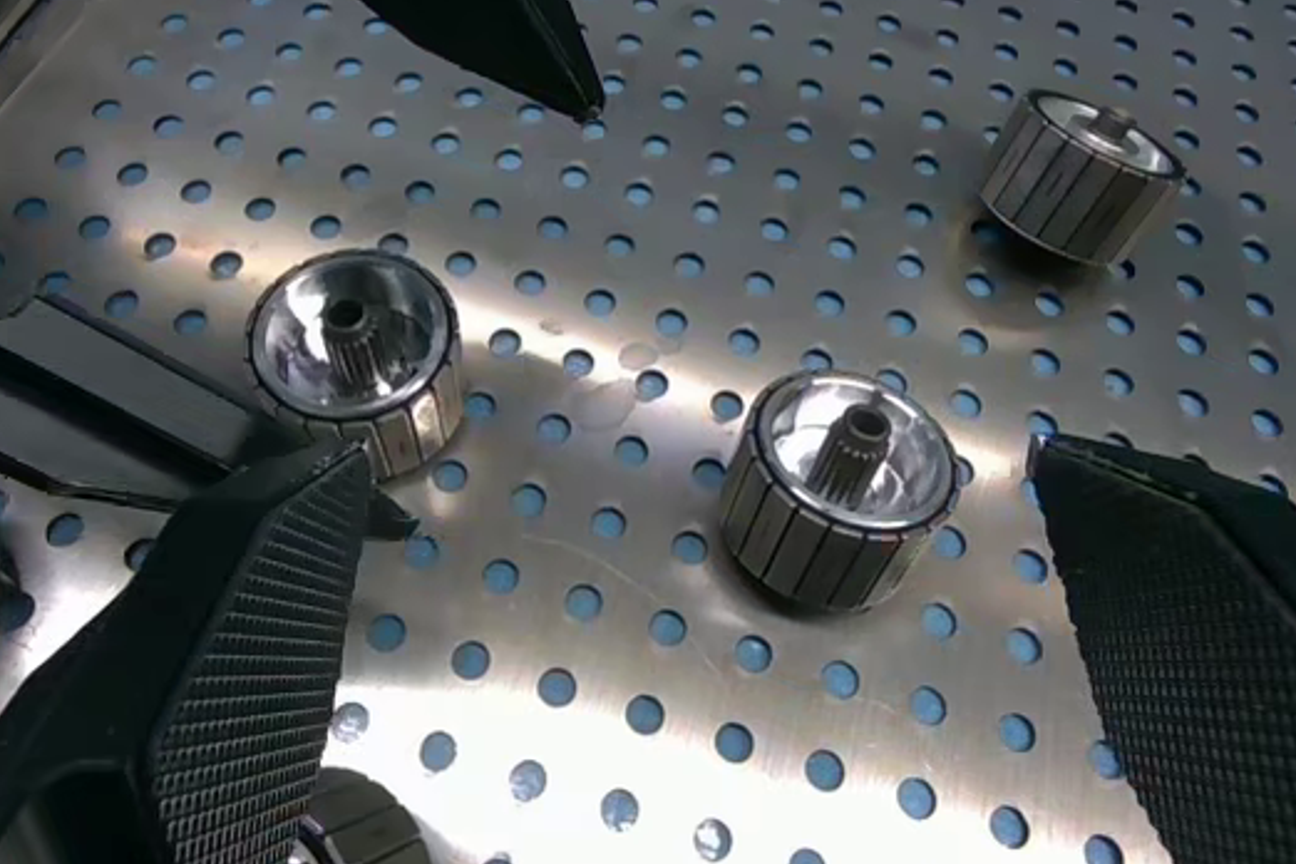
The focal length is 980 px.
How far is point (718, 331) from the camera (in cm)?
21.7
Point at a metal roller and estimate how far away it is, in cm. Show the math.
Pixel: (842, 470)
Opposite edges: (765, 587), (895, 393)
Span in pixels = √((895 − 765)² + (587 − 393)²) = 234 px
Real span ≈ 4.3 cm
Distance = focal length × real span ÷ span in pixels = 980 × 4.3 ÷ 234 = 18.0 cm
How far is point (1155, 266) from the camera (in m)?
0.241
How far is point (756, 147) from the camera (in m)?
0.247
